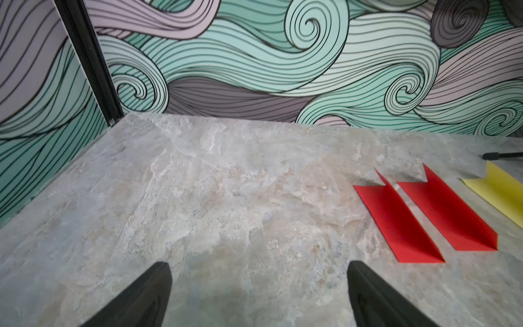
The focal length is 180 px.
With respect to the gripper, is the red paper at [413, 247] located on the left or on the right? right
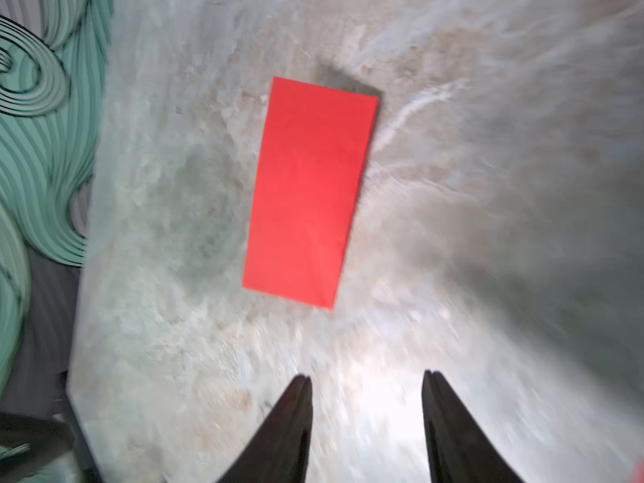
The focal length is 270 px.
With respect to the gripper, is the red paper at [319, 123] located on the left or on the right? left
